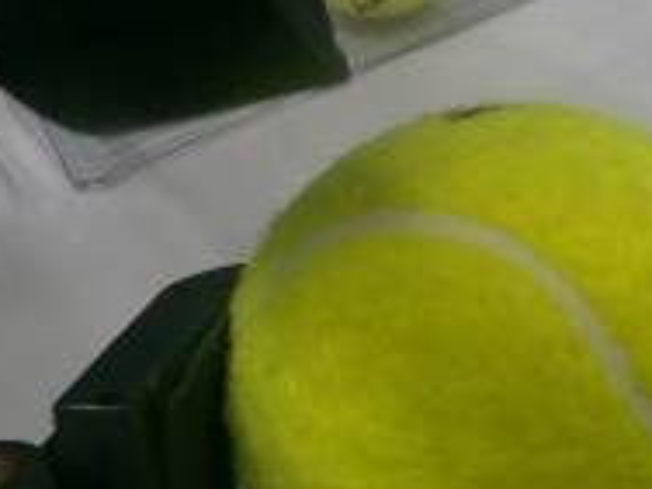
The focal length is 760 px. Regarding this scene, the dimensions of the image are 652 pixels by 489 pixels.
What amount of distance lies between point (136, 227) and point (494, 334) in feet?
0.637

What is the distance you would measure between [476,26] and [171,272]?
0.168 meters

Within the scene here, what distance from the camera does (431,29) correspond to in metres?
0.302

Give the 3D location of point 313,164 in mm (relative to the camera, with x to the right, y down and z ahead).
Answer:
(-3, -25, 244)

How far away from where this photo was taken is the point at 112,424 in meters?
0.063

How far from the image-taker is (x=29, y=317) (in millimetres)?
208

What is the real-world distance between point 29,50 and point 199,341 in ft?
0.116

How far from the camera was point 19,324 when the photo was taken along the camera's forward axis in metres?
0.206

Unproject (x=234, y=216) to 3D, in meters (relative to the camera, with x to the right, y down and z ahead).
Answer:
(-0.026, -0.008, 0.229)

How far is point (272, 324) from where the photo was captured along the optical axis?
0.196 feet

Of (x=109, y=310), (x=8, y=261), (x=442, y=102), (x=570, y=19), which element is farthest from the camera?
(x=570, y=19)

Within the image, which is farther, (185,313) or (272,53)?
(185,313)

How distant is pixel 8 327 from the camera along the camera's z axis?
0.677 ft

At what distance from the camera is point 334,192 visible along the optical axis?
2.47 inches

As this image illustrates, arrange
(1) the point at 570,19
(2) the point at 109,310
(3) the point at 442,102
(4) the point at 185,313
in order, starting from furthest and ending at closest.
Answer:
(1) the point at 570,19, (3) the point at 442,102, (2) the point at 109,310, (4) the point at 185,313

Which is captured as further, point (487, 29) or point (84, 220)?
point (487, 29)

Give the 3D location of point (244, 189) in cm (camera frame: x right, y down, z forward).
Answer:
(-2.4, -1.7, 24.0)

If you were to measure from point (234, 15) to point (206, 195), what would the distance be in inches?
7.71

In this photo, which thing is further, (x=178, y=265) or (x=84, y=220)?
(x=84, y=220)

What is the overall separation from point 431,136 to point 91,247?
182 millimetres

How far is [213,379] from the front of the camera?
0.076 m

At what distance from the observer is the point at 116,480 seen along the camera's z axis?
0.209 feet

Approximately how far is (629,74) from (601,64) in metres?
0.012
